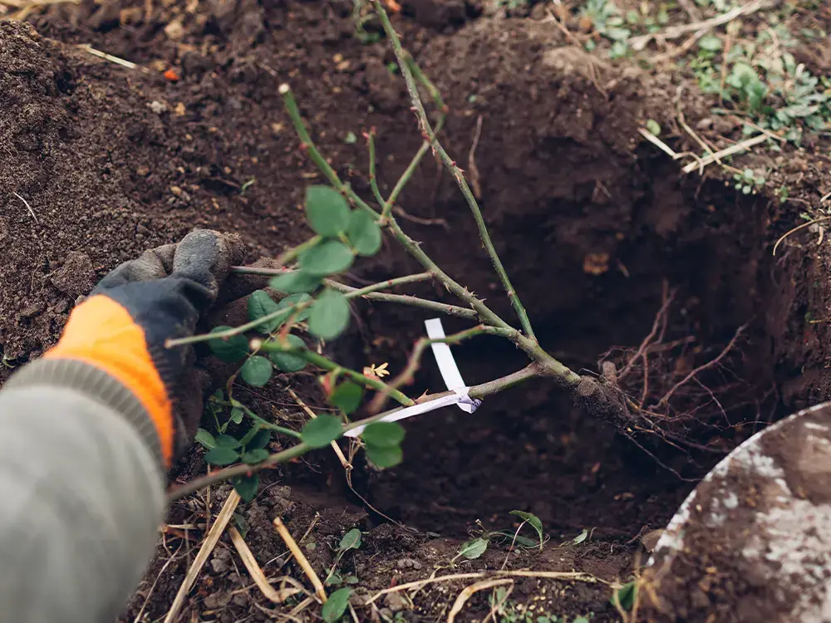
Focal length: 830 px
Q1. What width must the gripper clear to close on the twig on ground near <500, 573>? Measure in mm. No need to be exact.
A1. 4 mm

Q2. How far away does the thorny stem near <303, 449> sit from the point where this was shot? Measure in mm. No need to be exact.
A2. 546 mm

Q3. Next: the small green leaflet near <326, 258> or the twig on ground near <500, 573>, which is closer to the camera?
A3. the small green leaflet

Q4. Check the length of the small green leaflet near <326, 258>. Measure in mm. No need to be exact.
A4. 31 mm

